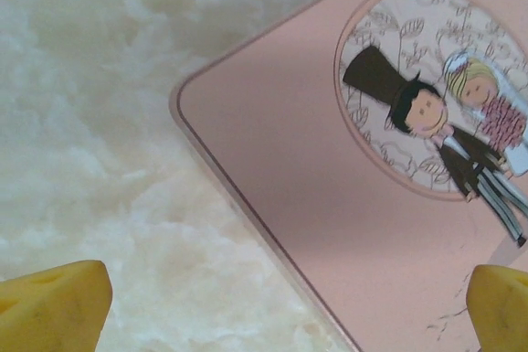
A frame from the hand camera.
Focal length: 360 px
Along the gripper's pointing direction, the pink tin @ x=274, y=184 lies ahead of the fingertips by 2.6 inches.
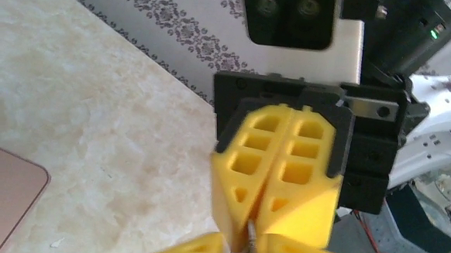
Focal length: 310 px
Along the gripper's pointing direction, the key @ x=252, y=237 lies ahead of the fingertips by 0.3 inches.
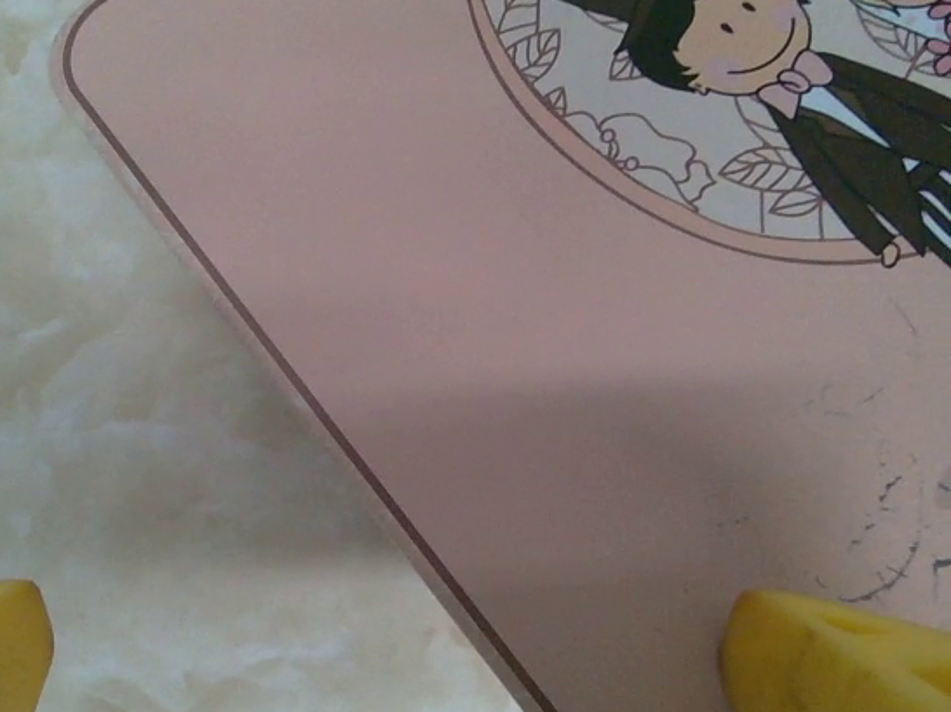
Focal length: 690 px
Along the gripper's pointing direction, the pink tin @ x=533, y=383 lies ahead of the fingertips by 1.2 inches.
